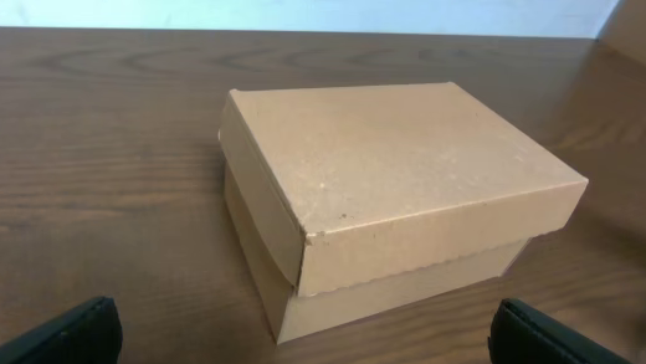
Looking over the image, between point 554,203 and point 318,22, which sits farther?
point 318,22

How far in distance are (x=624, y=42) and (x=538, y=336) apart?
1.077 meters

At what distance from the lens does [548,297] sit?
0.322 meters

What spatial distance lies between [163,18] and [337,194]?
48.1 cm

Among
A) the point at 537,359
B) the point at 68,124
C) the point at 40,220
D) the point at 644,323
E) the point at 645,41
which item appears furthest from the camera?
the point at 645,41

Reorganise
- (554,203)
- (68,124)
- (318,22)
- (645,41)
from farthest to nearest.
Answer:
(645,41), (318,22), (68,124), (554,203)

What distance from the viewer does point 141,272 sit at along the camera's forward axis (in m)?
0.264

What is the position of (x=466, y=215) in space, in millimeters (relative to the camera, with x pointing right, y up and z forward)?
(77, -18, 222)

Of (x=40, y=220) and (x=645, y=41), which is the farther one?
(x=645, y=41)

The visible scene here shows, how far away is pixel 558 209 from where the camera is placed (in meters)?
0.265

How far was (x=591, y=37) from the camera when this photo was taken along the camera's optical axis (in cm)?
95.2

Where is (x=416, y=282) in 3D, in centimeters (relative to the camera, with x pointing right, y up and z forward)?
(6.2, -6.6, 27.1)

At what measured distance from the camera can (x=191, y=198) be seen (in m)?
0.324

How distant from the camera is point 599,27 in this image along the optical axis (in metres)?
0.941

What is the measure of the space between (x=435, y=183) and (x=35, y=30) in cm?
53.6

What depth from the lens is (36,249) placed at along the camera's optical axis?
26.1cm

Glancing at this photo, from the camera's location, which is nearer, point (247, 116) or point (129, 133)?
point (247, 116)

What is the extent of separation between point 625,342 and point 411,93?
0.240 m

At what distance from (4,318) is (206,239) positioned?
12.8 centimetres

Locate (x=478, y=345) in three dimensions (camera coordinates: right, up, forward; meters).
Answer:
(0.104, -0.110, 0.277)

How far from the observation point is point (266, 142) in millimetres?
225

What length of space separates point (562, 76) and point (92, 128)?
73.4 centimetres

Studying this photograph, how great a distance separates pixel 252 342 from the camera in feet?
0.805
